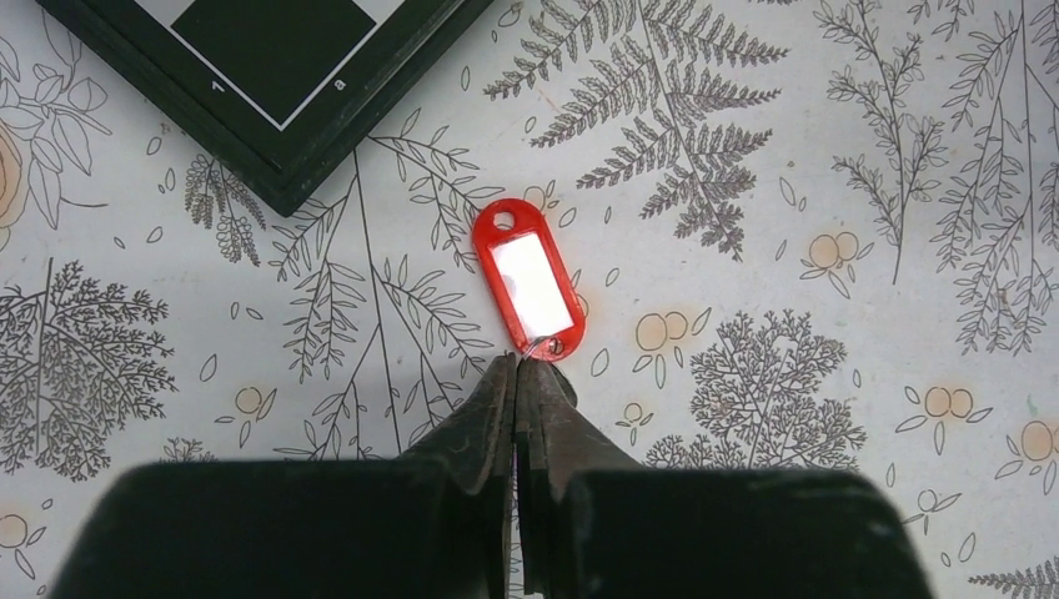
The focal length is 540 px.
Planning a pinch grasp: is the small red-tagged key at <520, 258> narrower than the 5 cm finger gap? Answer in JSON. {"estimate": true}
The length of the small red-tagged key at <520, 258> is what (cm)? Answer in JSON. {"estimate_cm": 4.9}
How far does the small red-tagged key at <520, 258> lie from the point of view of this shot (cm)? Answer in JSON. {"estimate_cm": 15.6}
